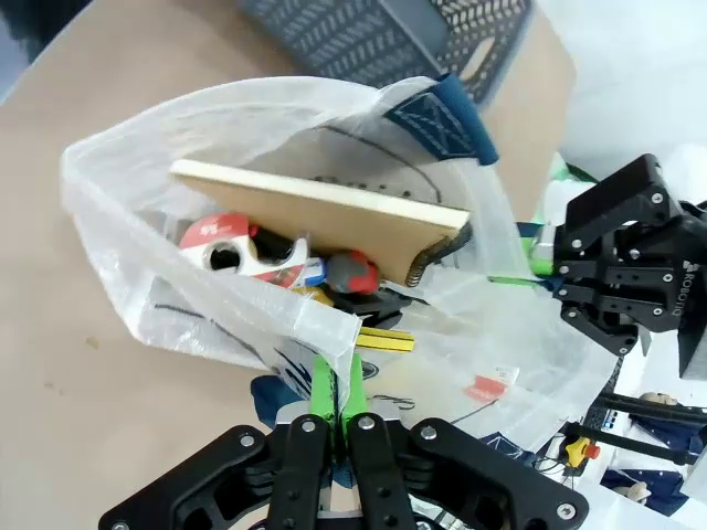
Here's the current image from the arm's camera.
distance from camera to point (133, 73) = 27.8cm.
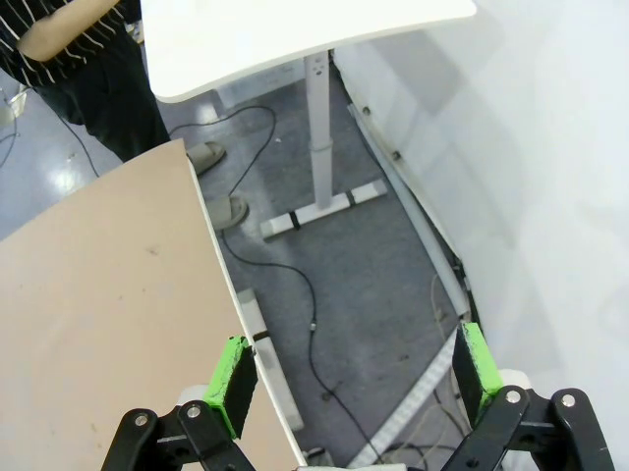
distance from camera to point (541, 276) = 69.1cm.
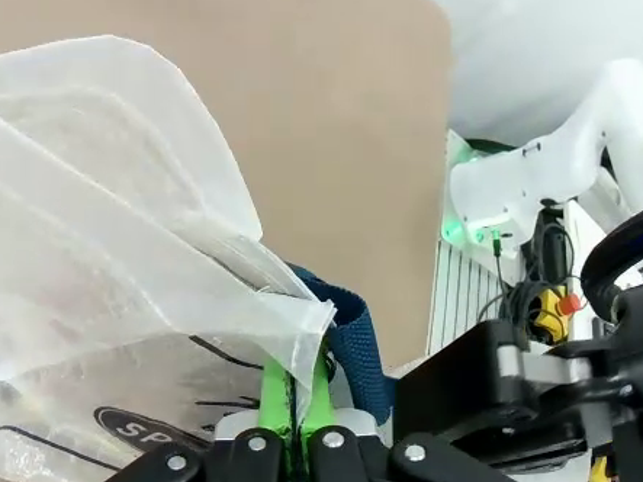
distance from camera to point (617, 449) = 15.0cm.
